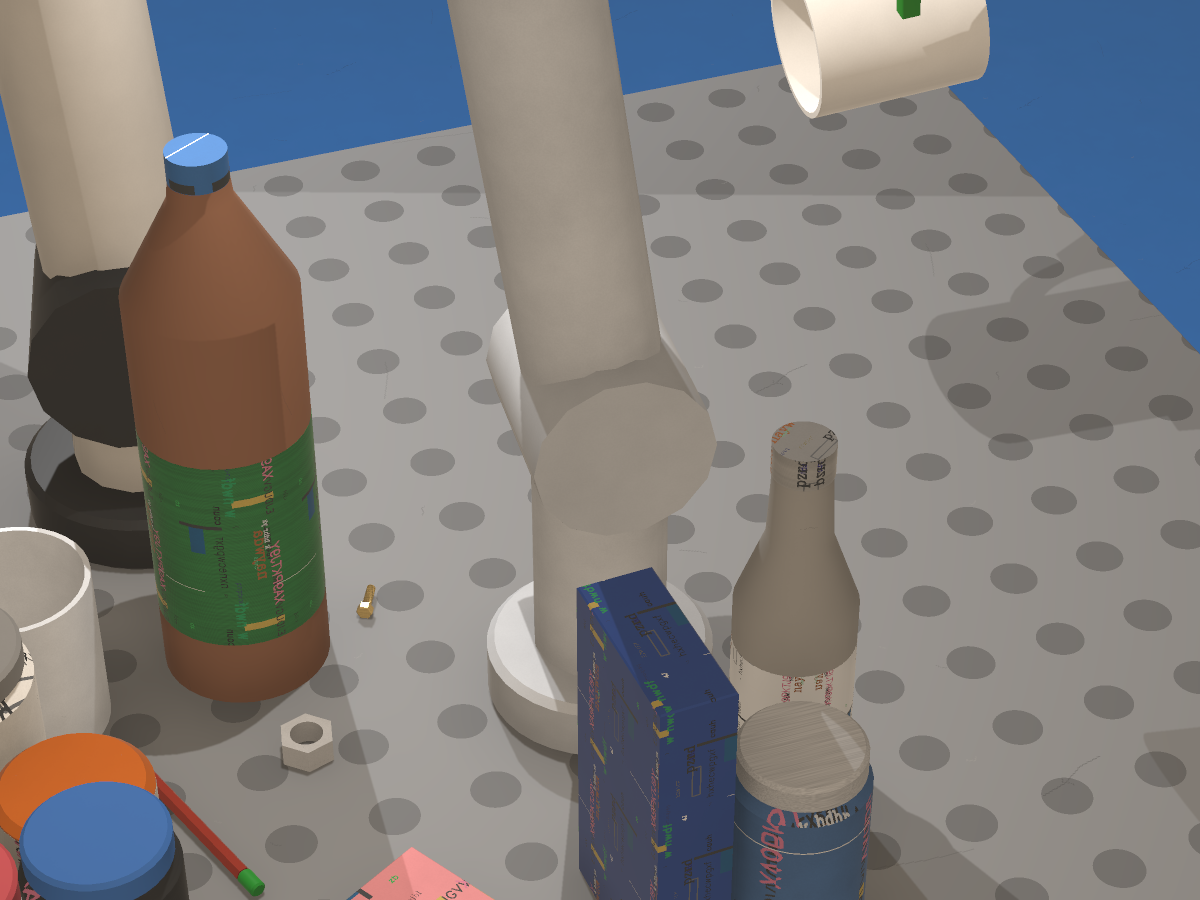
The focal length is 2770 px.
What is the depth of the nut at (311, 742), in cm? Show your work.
Real size ≈ 2.6 cm
Endpoints: (282, 745), (332, 740)
Size in the image = √((332 - 282)² + (745 - 740)²) = 50 px
Distance = focal length · real size / size in the image = 2770 · 2.6 / 50 = 144.0 cm
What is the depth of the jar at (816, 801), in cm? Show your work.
Real size ≈ 6.1 cm
Endpoints: (735, 799), (871, 804)
Size in the image = √((871 - 735)² + (804 - 799)²) = 136 px
Distance = focal length · real size / size in the image = 2770 · 6.1 / 136 = 124.2 cm
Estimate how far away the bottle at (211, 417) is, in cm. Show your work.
Real size ≈ 8.6 cm
Endpoints: (135, 424), (310, 410)
Size in the image = √((310 - 135)² + (424 - 410)²) = 176 px
Distance = focal length · real size / size in the image = 2770 · 8.6 / 176 = 135.4 cm
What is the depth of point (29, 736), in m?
1.287
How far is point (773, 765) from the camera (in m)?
1.234
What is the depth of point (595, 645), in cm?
124.2
